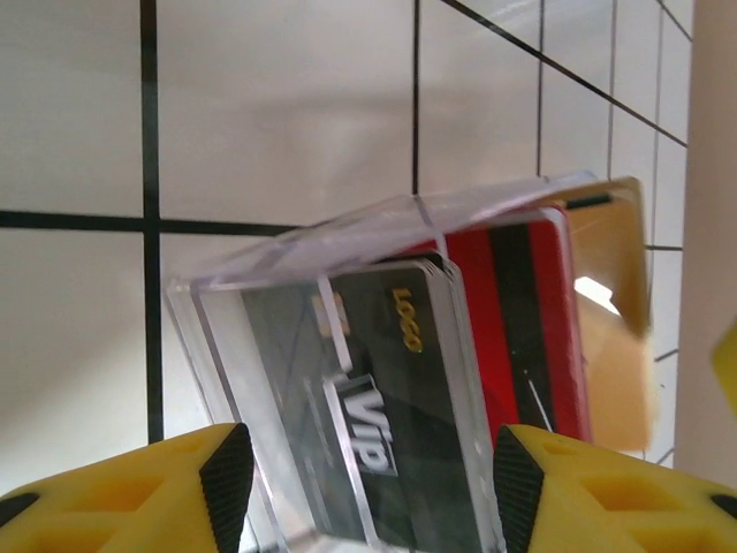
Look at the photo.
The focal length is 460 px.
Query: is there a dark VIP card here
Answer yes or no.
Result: Yes.
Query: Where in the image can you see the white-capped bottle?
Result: White-capped bottle not visible.
